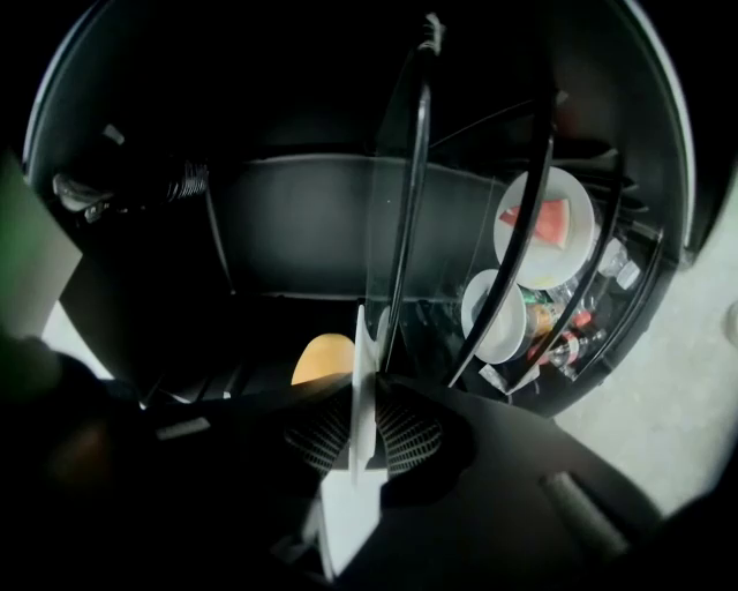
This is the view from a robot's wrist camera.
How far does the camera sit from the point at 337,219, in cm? 30.1
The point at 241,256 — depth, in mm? 327
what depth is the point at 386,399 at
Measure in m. 0.086
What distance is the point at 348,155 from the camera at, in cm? 24.1
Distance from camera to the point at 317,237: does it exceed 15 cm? Yes
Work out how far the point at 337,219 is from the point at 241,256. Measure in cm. 22.9
